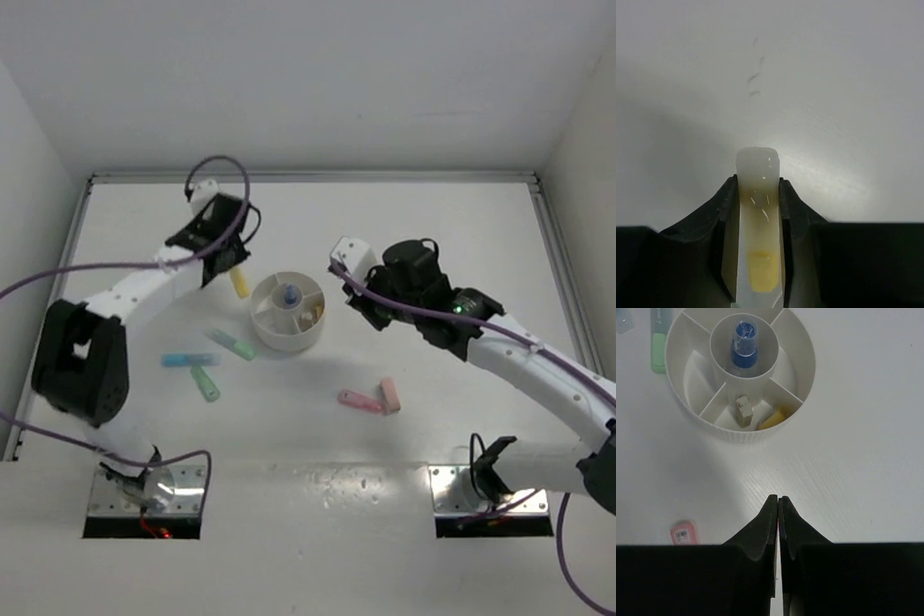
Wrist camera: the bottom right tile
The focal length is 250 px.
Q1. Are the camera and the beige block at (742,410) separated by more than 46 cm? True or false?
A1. false

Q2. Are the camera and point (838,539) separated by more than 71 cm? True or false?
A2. false

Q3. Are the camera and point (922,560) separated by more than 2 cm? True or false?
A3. true

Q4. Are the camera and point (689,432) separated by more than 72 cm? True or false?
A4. false

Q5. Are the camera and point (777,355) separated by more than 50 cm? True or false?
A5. false

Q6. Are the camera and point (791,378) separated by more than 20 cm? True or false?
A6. true

